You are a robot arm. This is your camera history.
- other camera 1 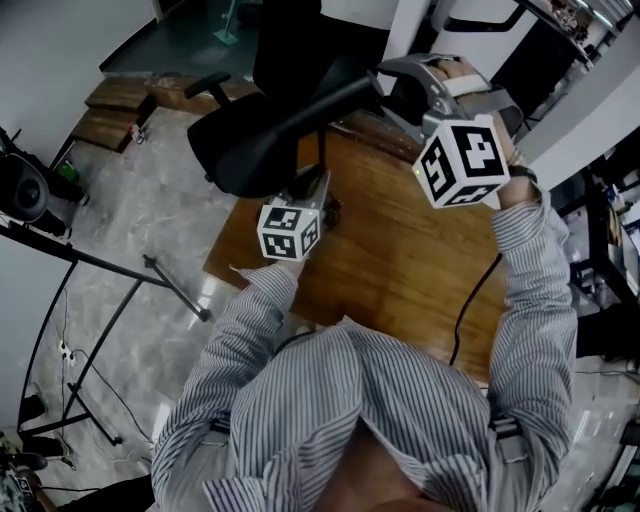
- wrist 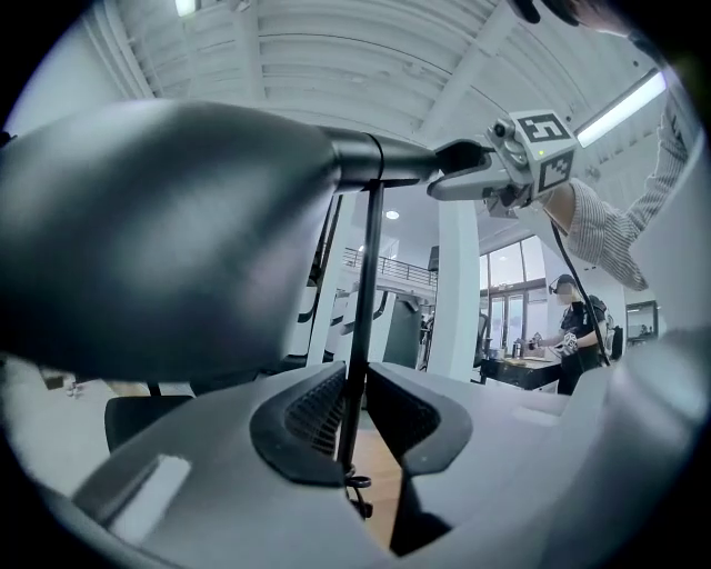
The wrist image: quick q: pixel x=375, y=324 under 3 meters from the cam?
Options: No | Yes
Yes
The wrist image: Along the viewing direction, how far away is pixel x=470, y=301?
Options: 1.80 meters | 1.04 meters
1.04 meters
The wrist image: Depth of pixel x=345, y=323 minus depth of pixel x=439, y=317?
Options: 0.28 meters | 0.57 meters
0.28 meters
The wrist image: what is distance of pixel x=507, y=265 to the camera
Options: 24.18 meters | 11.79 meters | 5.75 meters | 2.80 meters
5.75 meters
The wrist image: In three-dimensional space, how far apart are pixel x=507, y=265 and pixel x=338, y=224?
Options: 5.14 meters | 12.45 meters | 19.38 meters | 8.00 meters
8.00 meters
